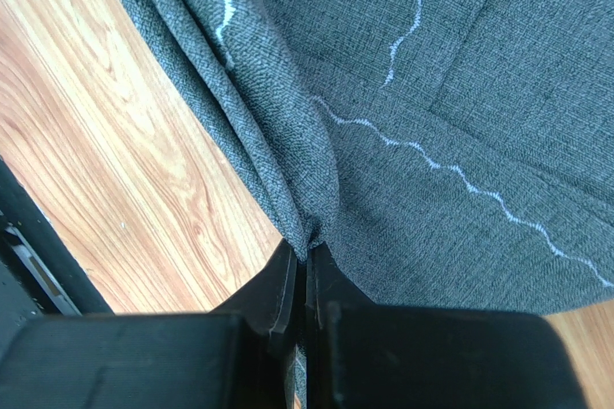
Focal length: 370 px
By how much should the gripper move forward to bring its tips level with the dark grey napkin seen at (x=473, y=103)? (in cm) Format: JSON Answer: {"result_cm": 5.5}
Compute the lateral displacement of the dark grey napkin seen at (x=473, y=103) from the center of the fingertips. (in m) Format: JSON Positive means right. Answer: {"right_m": 0.076}
